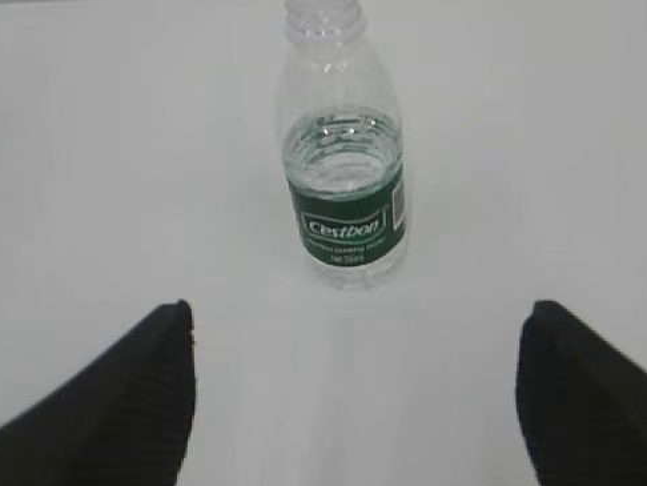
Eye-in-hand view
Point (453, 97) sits 46.8 cm from the camera.
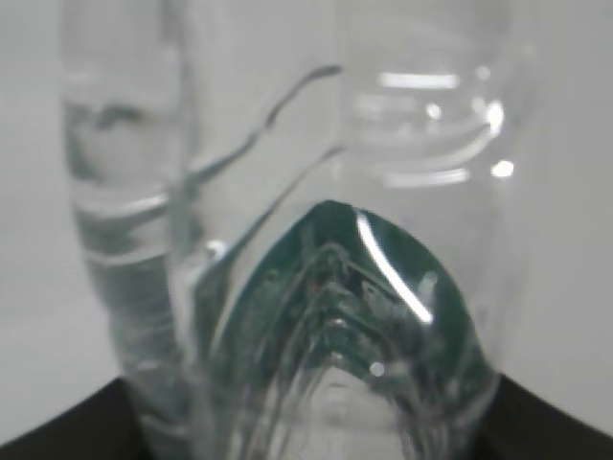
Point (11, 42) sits 27.3 cm from the camera.
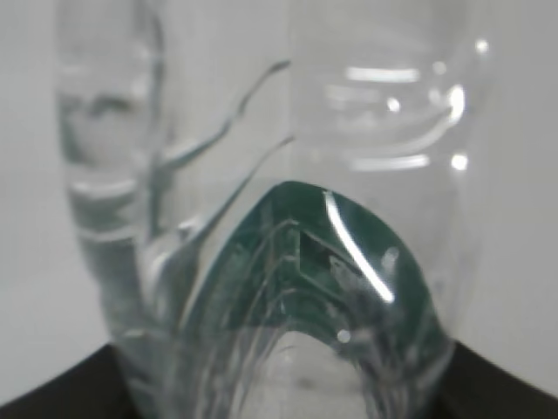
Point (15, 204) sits 29.1 cm from the camera.
